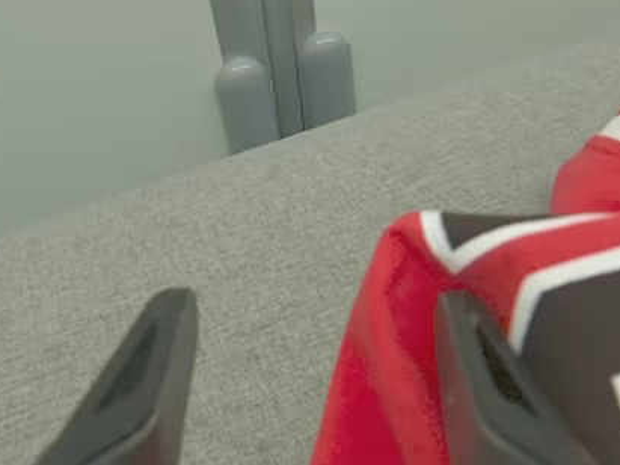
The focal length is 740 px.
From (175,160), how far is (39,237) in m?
0.325

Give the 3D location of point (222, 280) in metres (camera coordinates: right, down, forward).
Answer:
(-0.026, 0.014, 0.218)

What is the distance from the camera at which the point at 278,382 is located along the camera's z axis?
0.185m

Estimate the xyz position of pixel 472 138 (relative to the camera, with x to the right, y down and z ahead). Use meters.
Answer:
(0.057, -0.033, 0.264)

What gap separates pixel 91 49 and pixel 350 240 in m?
0.339

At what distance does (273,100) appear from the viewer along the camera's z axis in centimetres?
57.6

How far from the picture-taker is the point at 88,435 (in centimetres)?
7.9

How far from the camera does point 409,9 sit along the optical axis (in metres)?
0.574

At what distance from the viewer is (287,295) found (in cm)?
20.8

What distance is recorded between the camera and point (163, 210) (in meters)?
0.255

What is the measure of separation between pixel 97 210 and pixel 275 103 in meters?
0.337

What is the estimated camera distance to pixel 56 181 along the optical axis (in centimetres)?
54.5

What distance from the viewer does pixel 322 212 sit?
238 mm

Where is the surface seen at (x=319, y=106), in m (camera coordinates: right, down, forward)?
(0.007, -0.100, 0.592)

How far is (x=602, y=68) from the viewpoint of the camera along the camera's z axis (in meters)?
0.292
